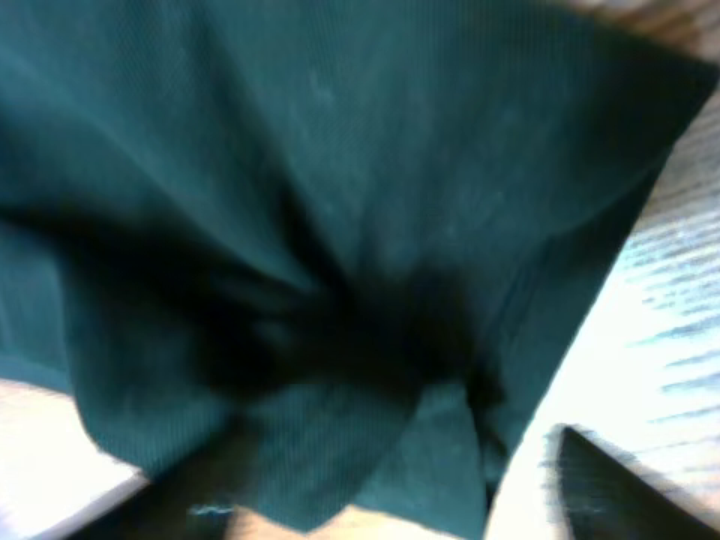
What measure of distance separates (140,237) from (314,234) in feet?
0.199

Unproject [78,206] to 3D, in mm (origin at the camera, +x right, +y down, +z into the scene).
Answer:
(-87, -20, 158)

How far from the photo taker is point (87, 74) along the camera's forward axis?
123mm

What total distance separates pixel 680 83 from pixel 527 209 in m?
0.036

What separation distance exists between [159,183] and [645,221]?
0.124 meters

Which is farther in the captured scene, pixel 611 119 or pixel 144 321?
pixel 144 321

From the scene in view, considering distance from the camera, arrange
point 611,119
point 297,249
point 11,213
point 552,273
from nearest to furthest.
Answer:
point 611,119 < point 552,273 < point 297,249 < point 11,213

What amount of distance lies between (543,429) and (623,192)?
81 mm

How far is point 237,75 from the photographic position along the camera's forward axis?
0.369 ft

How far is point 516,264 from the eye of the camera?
113 mm

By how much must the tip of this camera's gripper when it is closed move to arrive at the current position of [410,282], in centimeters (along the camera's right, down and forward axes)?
(0.6, -3.1, 3.2)

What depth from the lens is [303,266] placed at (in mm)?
136

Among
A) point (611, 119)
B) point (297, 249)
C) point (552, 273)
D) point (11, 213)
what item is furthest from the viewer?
point (11, 213)

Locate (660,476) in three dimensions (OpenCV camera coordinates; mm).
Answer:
(90, 62, 138)

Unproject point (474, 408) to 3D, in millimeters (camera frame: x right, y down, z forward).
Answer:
(34, 41, 142)

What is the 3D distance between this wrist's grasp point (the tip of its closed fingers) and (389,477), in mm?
73

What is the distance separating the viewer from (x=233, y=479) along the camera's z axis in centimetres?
9.5

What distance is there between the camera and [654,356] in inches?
4.66

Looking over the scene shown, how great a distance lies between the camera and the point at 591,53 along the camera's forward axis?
8.6 cm

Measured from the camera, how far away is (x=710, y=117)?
8.8 cm

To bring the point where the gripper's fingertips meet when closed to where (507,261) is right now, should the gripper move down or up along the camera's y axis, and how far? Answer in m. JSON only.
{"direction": "up", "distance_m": 0.036}

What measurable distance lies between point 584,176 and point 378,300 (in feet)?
0.205

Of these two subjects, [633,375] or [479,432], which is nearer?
[633,375]

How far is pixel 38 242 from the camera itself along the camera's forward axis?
167 millimetres

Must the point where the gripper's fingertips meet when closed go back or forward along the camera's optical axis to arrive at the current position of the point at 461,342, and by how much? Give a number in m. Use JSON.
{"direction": "forward", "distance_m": 0.036}

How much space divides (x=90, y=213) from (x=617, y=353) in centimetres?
16.0

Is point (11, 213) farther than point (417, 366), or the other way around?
point (11, 213)
